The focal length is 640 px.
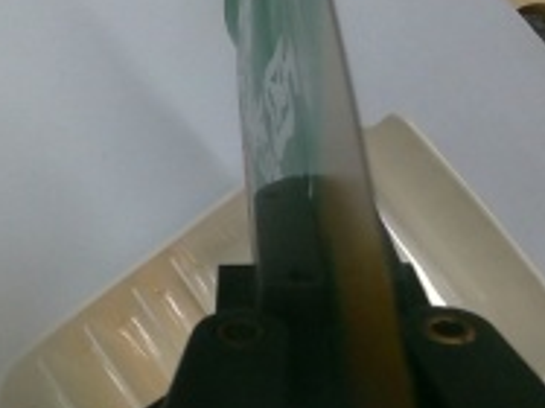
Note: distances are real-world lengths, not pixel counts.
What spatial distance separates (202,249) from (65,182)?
93mm

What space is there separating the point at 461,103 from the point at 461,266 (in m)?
0.104

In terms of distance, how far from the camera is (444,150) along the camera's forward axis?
1.176ft

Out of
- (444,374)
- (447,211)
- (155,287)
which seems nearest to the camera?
(444,374)

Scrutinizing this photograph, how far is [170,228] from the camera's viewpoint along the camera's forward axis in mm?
354

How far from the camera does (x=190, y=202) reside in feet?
1.165

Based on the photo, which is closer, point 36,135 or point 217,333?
point 217,333

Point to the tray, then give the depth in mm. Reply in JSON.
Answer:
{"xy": [464, 266], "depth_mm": 306}

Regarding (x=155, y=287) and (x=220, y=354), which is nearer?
(x=220, y=354)

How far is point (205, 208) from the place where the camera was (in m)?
0.354

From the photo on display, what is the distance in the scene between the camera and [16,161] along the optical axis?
1.180 feet

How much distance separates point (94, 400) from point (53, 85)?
179 mm

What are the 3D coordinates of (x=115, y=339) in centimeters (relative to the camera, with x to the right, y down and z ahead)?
(-8.4, 7.2, 33.8)

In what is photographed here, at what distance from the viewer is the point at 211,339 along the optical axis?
0.076 meters

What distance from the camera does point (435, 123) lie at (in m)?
0.360

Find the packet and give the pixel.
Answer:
(292, 80)

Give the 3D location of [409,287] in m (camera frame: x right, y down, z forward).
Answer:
(0.018, 0.011, 0.086)

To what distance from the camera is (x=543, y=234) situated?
351mm

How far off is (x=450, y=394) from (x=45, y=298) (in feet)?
1.054
